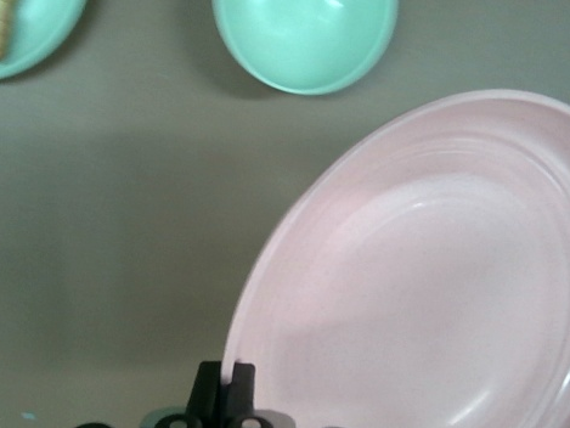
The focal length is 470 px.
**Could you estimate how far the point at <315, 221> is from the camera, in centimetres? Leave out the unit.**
14.7

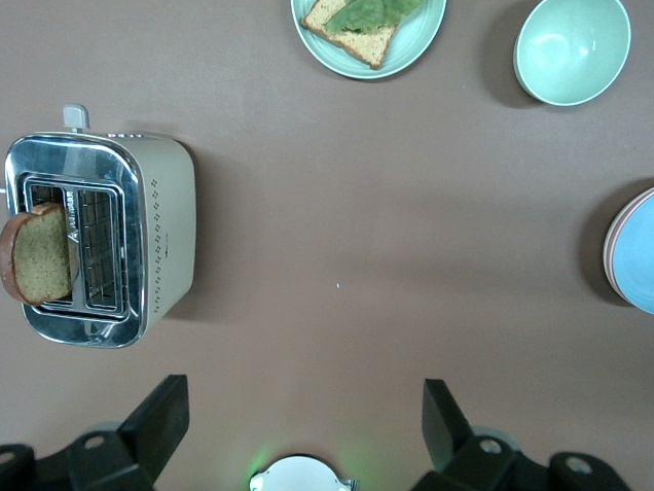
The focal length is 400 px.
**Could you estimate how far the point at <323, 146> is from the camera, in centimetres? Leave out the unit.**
57.9

